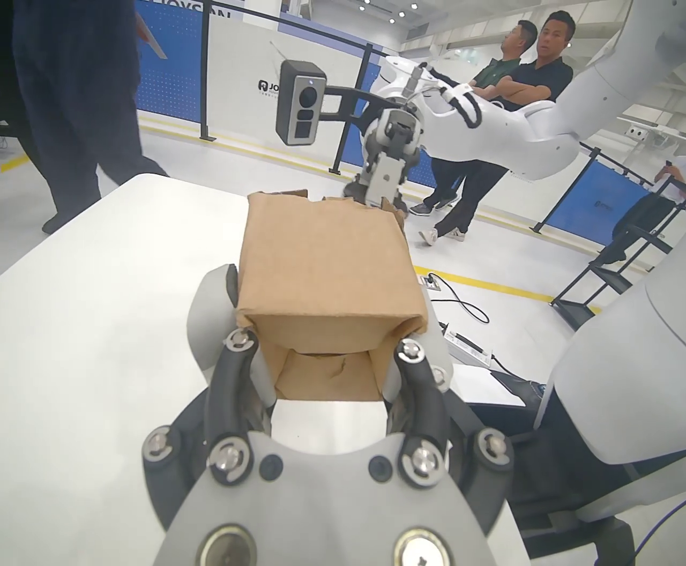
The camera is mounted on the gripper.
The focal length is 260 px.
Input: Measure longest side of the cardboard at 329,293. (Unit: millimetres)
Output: 101 millimetres or so.
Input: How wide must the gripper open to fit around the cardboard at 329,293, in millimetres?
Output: roughly 70 millimetres
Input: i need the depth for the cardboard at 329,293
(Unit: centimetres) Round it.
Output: 10 centimetres from the camera.
